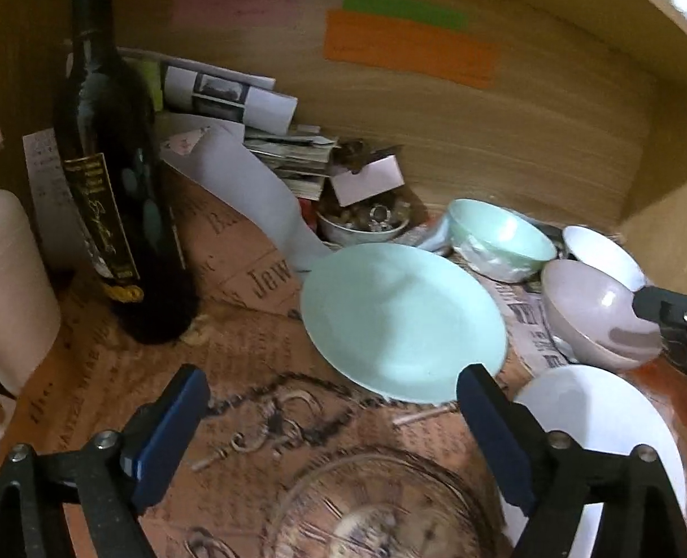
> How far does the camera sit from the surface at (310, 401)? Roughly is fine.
0.23 m.
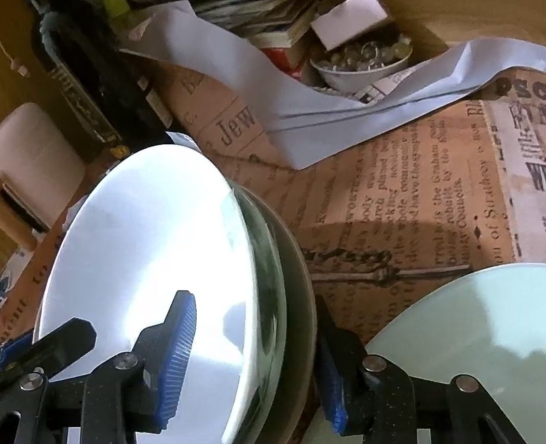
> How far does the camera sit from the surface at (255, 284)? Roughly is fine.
0.08 m.
